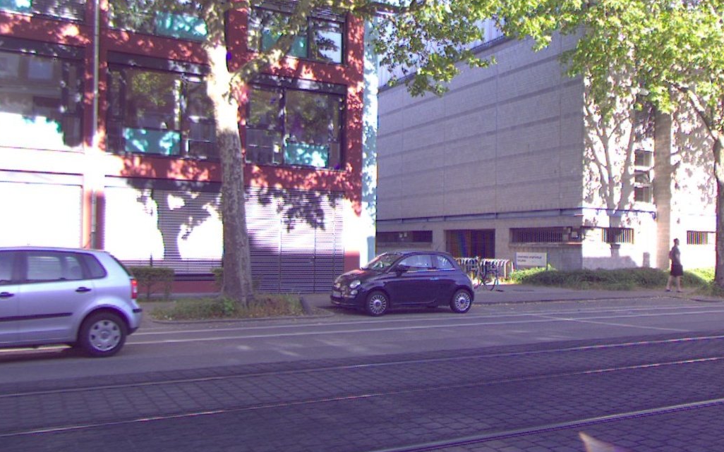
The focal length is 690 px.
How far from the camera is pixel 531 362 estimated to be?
786 cm

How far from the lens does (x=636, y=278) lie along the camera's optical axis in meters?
25.7

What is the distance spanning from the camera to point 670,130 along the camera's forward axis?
27776mm

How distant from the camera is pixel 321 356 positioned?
27.9 feet

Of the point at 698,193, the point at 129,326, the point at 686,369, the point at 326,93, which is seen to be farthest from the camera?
the point at 698,193

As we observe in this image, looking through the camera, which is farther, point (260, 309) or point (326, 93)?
point (326, 93)

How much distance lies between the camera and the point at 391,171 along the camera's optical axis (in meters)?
39.8

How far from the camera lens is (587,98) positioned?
23065 mm

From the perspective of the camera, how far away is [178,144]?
20.0 m

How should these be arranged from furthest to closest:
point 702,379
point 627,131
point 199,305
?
point 627,131 > point 199,305 > point 702,379

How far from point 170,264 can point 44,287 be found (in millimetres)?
10498

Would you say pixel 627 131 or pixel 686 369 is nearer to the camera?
pixel 686 369

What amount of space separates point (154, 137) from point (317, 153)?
4843 millimetres

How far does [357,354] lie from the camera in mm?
8418

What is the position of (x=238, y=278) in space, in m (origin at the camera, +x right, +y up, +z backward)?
(-2.64, -1.10, -15.20)

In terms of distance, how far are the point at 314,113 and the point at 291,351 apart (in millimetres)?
18436

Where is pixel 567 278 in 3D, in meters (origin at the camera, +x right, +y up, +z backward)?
(7.68, -1.89, -25.38)

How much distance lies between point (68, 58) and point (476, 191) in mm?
19079

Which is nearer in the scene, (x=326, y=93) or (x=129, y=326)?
(x=129, y=326)

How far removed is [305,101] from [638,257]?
14712mm

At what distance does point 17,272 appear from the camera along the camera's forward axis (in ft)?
30.7

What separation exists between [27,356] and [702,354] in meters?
8.66

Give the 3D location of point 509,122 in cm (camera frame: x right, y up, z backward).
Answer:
(654, 440, -3028)
